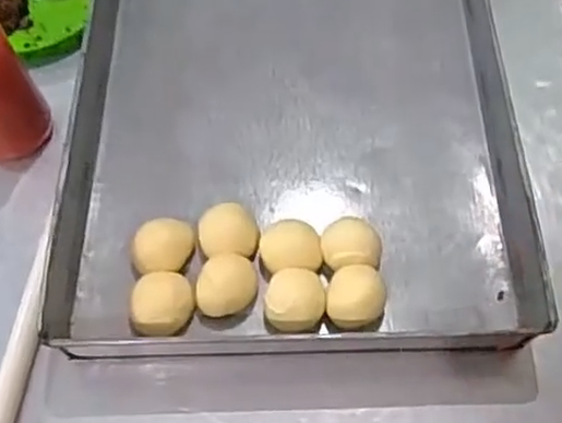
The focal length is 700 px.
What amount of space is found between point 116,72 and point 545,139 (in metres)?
0.40

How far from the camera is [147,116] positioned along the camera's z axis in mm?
640

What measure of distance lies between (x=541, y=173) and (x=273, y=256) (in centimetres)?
25.5

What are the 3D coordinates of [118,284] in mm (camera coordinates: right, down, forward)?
(-129, 58, 568)

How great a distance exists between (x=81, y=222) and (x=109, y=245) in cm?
3.2

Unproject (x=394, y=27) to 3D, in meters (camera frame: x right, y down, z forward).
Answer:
(0.113, -0.182, 0.682)

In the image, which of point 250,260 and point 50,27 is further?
point 50,27

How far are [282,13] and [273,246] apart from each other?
25.7cm

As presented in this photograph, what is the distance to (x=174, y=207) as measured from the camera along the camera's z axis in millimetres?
600

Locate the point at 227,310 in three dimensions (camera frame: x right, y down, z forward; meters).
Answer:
(-0.041, 0.076, 0.548)

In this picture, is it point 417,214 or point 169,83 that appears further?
point 169,83

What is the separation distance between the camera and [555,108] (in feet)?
2.08

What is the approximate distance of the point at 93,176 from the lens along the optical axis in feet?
1.97

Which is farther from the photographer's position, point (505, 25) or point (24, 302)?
point (505, 25)

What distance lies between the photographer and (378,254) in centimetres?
55.4

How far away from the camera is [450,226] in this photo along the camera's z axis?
0.59 meters

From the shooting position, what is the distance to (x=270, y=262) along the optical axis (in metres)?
0.56

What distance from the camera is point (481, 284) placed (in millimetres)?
564

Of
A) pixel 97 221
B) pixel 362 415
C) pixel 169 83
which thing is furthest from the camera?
pixel 169 83

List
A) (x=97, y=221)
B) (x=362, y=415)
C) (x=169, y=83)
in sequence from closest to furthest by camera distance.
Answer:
(x=362, y=415)
(x=97, y=221)
(x=169, y=83)

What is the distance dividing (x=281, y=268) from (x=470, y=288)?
0.15m

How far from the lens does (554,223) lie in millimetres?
587

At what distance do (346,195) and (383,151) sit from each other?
55mm
